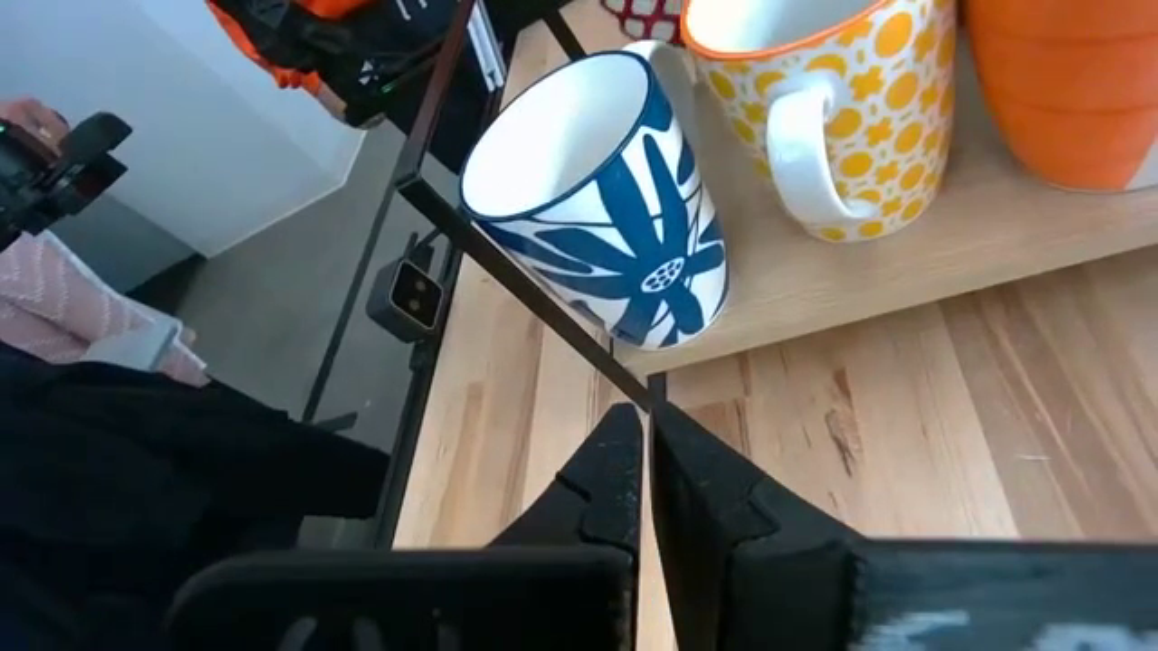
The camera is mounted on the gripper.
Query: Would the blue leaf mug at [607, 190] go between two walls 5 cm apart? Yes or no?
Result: no
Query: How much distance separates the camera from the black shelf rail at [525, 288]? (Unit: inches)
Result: 9.1 in from the camera.
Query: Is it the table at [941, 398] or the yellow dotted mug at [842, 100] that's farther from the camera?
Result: My answer is the table.
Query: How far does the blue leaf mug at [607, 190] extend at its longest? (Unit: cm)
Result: Probably 11.7 cm.
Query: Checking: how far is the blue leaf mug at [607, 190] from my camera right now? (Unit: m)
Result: The camera is 0.190 m from the blue leaf mug at [607, 190].
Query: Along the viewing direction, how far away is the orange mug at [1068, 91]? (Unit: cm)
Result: The depth is 17.4 cm.
